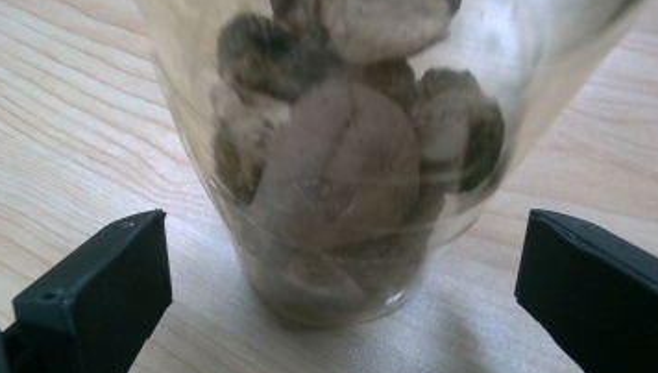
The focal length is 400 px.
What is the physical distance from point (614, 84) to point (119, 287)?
193 millimetres

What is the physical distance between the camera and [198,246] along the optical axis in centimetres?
12.4

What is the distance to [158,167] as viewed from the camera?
5.47 inches

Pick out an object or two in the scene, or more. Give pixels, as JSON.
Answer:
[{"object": "jar", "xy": [344, 156]}]

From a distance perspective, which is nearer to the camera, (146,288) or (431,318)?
(146,288)

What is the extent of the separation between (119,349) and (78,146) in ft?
0.34

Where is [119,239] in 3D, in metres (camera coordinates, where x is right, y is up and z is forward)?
(-0.038, -0.010, 0.071)

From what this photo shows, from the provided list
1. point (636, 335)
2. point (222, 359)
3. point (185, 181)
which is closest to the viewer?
point (636, 335)

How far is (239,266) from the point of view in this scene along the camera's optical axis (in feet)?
0.40

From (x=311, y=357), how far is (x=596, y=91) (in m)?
0.15

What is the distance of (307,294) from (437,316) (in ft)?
0.13

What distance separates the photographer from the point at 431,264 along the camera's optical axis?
124 millimetres

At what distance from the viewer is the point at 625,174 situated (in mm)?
146

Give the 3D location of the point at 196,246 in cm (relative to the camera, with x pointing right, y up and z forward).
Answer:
(-4.2, -1.9, 12.4)

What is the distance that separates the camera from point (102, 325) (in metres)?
0.06

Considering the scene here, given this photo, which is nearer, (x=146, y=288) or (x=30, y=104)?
(x=146, y=288)

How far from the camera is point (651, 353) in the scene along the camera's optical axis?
0.06m

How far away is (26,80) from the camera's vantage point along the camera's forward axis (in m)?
0.16
